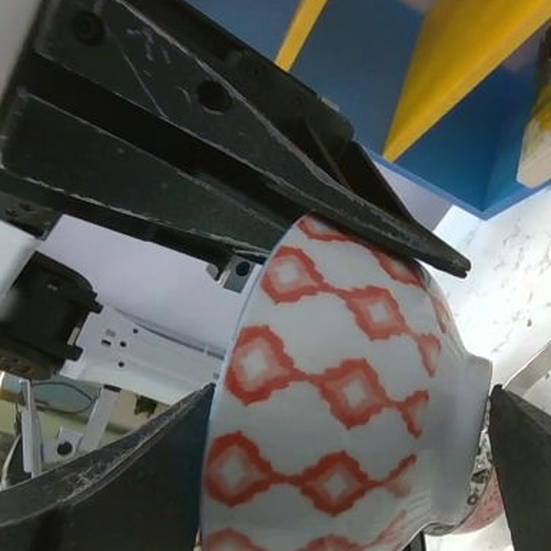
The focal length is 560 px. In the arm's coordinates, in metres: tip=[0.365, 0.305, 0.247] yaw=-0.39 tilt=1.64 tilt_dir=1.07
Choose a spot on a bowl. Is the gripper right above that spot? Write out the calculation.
Bowl: pixel (348, 414)
Spot straight below the gripper: right of the image
Gap right in the image ≈ 0.014 m (measured in the arm's xy plane; from this camera angle, the point appears left of the landing spot)
Gap up in the image ≈ -0.018 m
Image right, in the arm's axes = (cos(yaw), sin(yaw)) = (cos(-0.39), sin(-0.39)) = (0.925, -0.380)
Image up, in the arm's axes = (-sin(yaw), cos(yaw)) = (0.380, 0.925)
Move = gap right * image right + gap up * image up = 0.014 * (0.925, -0.380) + (-0.018) * (0.380, 0.925) = (0.006, -0.022) m
Target = tip + move = (0.365, 0.305) + (0.006, -0.022) = (0.371, 0.283) m
Length of the move = sqrt(0.006^2 + (-0.022)^2) = 0.023 m
Lined up (within 0.02 m)? 0.023 >= 0.02, so no
